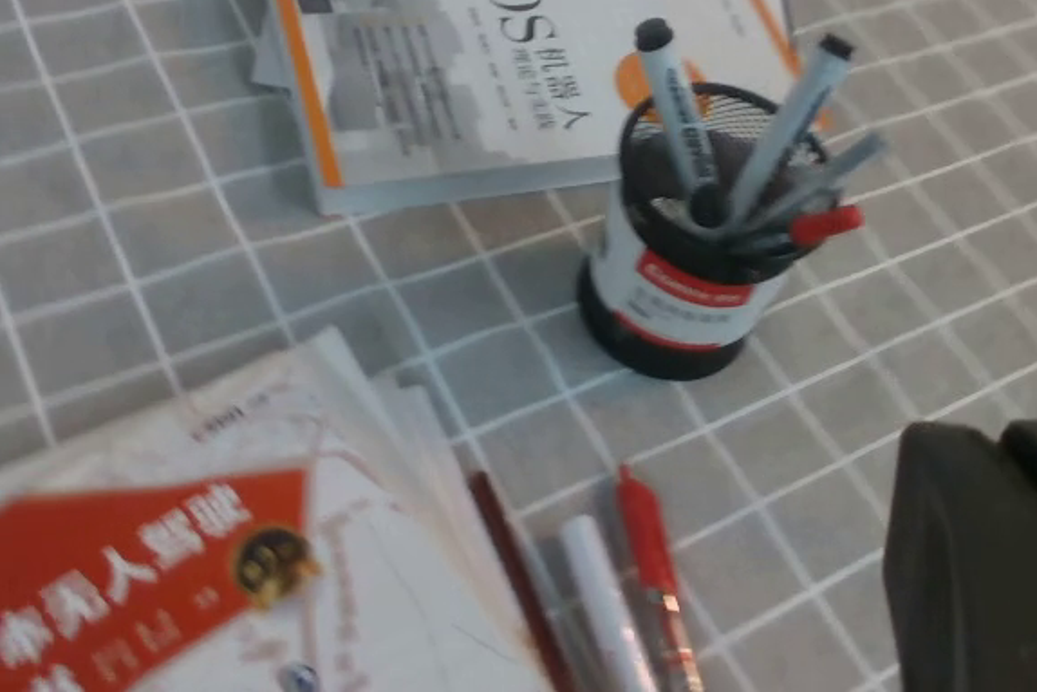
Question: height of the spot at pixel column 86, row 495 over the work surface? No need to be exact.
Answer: 0.03 m

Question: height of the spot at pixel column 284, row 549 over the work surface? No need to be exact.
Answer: 0.03 m

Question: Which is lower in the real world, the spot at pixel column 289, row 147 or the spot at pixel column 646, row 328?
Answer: the spot at pixel column 289, row 147

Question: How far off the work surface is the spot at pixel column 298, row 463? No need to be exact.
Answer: 0.03 m

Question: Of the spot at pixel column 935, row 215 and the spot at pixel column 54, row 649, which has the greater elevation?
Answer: the spot at pixel column 54, row 649

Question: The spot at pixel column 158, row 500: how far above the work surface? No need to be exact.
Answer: 0.03 m

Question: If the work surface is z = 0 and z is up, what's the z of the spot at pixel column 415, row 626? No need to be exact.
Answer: 0.03 m

